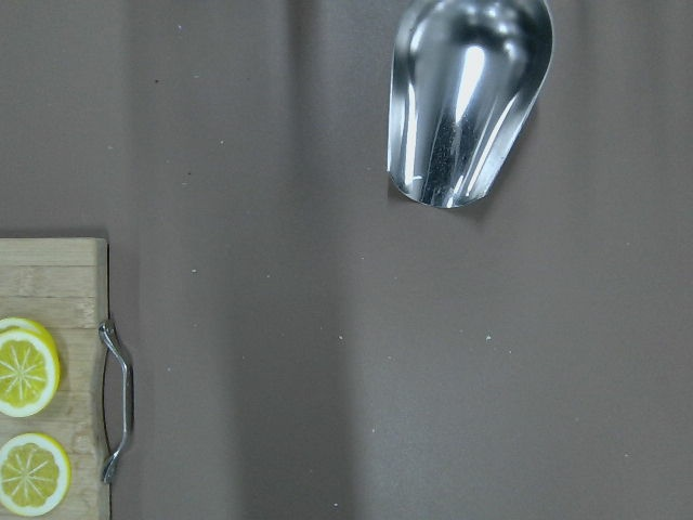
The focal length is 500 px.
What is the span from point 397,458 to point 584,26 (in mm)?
329

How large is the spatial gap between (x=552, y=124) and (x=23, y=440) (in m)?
0.438

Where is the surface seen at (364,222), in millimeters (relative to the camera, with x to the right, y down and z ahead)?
(12, -26, 359)

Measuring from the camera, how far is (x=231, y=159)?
368 millimetres

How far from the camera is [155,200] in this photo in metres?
0.373

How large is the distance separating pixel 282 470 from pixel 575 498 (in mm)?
207

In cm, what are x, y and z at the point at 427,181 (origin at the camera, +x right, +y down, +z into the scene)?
(5.4, -5.3, 34.2)

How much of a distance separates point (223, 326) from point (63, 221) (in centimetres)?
14.8

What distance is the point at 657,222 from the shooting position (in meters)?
0.341

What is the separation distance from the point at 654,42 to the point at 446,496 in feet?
1.135

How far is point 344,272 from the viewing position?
0.361 m

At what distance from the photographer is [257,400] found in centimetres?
36.6

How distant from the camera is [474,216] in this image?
13.86 inches

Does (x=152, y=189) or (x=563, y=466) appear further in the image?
(x=152, y=189)

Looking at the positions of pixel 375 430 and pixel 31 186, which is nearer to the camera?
pixel 375 430

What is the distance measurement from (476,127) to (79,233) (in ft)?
0.983

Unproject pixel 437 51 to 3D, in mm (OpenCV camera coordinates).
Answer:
(59, -135, 326)

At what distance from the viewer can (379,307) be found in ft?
1.176

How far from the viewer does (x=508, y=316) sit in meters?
0.350

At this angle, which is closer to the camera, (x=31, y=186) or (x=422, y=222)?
(x=422, y=222)

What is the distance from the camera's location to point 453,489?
354 millimetres
